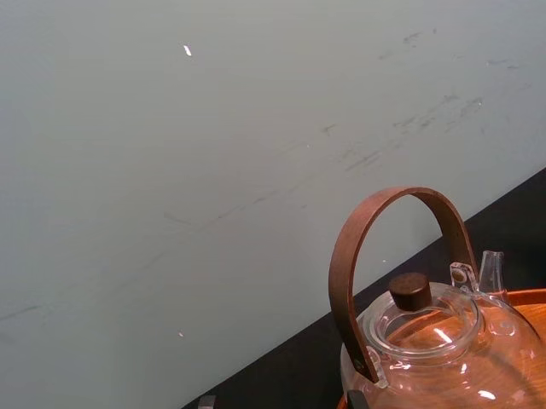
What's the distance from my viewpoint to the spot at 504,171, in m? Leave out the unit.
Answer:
0.523
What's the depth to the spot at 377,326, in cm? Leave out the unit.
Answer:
23.2
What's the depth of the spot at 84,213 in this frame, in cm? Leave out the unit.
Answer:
35.5
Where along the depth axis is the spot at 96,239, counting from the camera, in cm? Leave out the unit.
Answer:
36.1
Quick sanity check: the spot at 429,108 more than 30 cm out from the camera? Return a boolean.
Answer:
true
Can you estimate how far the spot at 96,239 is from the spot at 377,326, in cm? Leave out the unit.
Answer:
29.6
